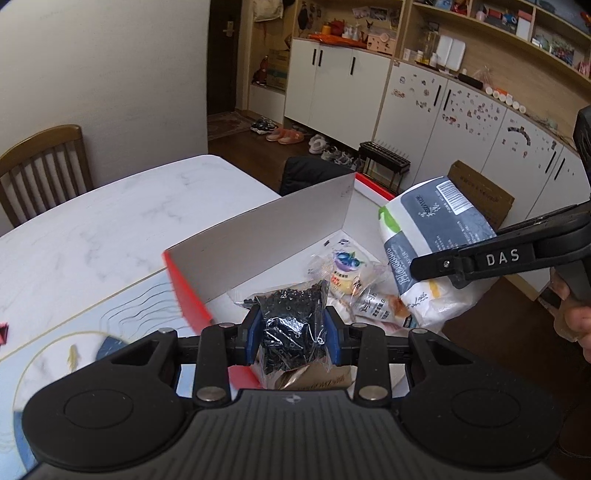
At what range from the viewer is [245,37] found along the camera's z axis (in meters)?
2.21

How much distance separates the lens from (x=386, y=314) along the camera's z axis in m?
0.31

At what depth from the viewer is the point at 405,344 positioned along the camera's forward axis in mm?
92

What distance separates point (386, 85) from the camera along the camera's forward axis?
156.2 cm

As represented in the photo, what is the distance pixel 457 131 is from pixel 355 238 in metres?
1.45

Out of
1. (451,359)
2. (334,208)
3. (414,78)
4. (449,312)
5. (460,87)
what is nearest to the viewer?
(451,359)

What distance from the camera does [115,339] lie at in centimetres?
26.3

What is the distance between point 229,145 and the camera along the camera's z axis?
2275 millimetres

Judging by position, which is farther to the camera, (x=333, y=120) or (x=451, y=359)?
(x=333, y=120)

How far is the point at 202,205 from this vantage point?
45.3cm

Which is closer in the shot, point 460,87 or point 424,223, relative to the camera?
point 424,223

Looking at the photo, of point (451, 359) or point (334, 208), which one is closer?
point (451, 359)

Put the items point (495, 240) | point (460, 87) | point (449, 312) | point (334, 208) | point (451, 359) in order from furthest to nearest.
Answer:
point (460, 87)
point (334, 208)
point (449, 312)
point (495, 240)
point (451, 359)

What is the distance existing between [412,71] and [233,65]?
1949 mm

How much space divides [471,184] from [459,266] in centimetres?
152.9

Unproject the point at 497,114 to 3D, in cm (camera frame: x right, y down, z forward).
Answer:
(115.0, -74.3, 110.0)

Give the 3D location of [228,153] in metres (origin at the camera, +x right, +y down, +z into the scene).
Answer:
(-0.535, -0.778, 2.171)

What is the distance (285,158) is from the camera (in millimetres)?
2179

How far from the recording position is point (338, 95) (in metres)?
1.88

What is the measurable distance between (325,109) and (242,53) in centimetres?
125.3

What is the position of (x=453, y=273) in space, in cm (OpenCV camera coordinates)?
(10.3, 1.7, 15.6)

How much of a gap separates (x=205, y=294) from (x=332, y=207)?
0.679ft

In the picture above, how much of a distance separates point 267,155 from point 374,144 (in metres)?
0.87
